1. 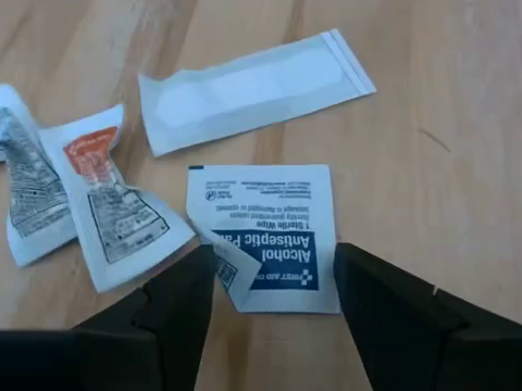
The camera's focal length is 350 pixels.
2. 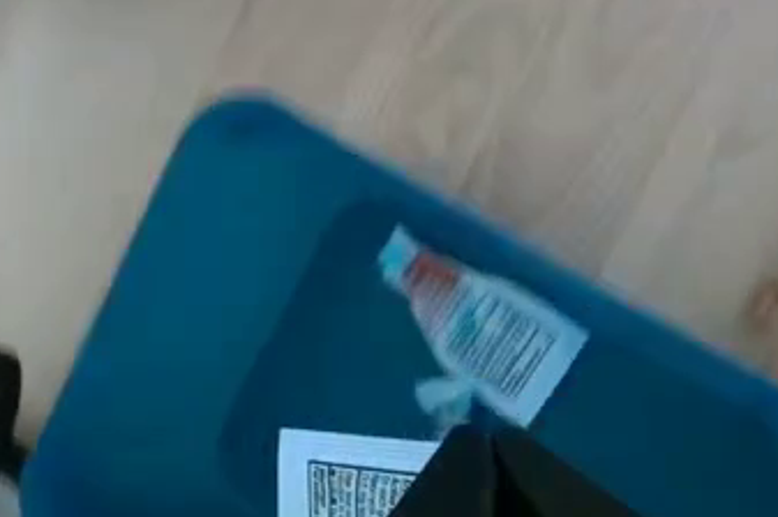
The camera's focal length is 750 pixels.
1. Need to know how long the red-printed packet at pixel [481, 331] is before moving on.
I'd put the red-printed packet at pixel [481, 331] at 62 mm.
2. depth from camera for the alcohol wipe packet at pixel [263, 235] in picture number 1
Around 115 mm.
